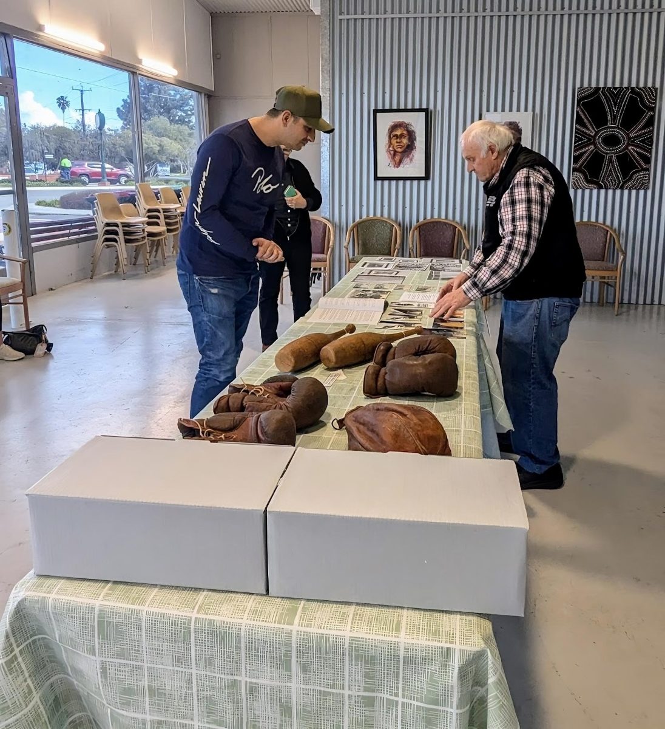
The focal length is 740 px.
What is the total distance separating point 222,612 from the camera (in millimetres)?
1130

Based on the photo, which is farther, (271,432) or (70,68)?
(70,68)

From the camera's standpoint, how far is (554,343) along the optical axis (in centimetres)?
308

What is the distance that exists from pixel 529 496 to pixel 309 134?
1786mm

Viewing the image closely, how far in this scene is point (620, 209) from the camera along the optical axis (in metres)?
7.63

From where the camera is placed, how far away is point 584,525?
295 centimetres

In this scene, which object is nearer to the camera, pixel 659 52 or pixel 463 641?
pixel 463 641

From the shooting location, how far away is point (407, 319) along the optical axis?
3.00 m

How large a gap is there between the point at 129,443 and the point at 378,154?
6926 mm

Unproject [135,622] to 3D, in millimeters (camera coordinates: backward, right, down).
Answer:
(-1141, -305, 399)

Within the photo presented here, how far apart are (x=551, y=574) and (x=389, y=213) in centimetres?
593

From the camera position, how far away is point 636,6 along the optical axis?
23.4 ft

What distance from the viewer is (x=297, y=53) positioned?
13062 millimetres

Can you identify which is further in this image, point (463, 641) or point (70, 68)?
point (70, 68)

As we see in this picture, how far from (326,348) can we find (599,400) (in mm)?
2815

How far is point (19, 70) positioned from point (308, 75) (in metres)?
6.16

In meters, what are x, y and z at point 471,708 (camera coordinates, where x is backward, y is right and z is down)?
(-1.13, 0.21, 0.53)

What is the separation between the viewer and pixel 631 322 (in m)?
6.82

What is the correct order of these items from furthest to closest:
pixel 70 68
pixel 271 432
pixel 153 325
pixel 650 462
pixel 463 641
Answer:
pixel 70 68, pixel 153 325, pixel 650 462, pixel 271 432, pixel 463 641

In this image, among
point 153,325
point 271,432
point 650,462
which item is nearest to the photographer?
point 271,432

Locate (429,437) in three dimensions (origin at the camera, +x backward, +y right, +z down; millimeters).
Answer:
(-1471, 194, 146)

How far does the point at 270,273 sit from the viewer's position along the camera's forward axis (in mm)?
5176

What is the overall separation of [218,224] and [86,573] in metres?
1.73
